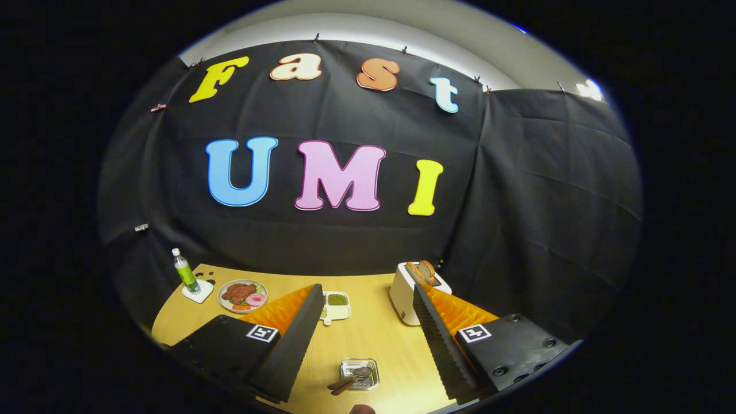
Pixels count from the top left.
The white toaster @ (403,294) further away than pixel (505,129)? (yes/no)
no
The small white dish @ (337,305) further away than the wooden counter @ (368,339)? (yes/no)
yes
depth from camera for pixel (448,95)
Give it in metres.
I'd say 0.775 metres.
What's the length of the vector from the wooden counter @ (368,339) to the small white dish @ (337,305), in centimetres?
17.5 centimetres
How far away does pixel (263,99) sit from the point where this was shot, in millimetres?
Around 523 millimetres.
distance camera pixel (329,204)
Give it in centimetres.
Around 74.0 centimetres.
